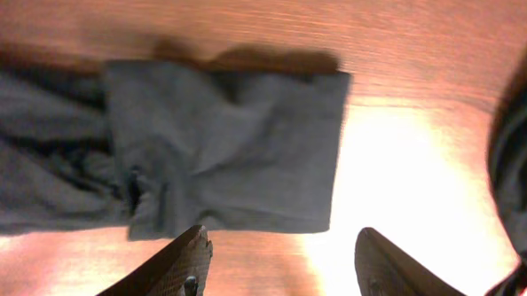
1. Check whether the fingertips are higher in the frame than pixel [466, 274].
yes
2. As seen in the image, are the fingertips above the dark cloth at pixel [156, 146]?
no
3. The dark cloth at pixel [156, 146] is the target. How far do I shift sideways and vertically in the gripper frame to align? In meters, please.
0.103 left and 0.035 down
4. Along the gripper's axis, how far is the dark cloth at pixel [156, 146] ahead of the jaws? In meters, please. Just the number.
0.138
